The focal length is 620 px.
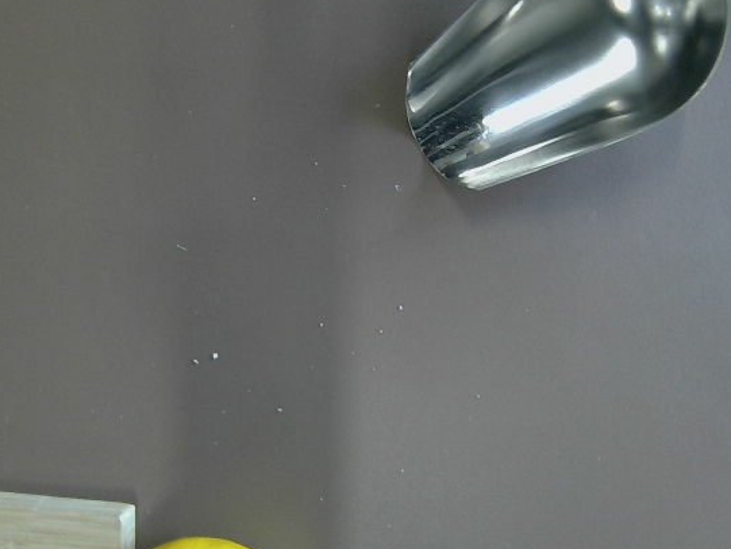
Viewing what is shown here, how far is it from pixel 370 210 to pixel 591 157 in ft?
0.385

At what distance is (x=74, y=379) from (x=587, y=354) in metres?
0.278

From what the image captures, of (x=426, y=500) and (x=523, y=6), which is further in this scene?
(x=426, y=500)

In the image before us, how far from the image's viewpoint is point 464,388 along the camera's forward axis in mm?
332

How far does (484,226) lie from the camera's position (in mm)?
326

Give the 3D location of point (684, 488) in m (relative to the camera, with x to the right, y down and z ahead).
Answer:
(0.167, 0.112, 0.324)

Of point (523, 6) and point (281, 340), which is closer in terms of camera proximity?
point (523, 6)

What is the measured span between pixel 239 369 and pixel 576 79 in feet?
0.747

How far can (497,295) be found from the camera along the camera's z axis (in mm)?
328

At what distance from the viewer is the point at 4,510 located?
1.153ft

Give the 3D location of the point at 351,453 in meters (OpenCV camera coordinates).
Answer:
(-0.007, 0.097, 0.340)

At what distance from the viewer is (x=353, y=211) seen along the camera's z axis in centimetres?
33.2

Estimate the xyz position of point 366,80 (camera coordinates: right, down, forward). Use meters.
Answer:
(0.001, -0.102, 0.327)

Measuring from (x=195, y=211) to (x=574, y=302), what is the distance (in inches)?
8.18

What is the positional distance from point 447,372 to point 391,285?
5.5 cm

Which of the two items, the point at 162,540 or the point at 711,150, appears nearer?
the point at 711,150

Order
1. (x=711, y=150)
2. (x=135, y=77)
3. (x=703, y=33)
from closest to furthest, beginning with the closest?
(x=703, y=33), (x=711, y=150), (x=135, y=77)

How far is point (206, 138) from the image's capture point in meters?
0.337

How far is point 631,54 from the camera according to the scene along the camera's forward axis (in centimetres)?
28.8

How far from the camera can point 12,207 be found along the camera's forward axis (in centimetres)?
34.9

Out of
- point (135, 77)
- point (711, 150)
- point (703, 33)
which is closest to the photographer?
point (703, 33)

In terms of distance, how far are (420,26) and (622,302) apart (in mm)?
178

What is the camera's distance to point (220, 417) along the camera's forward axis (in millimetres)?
345
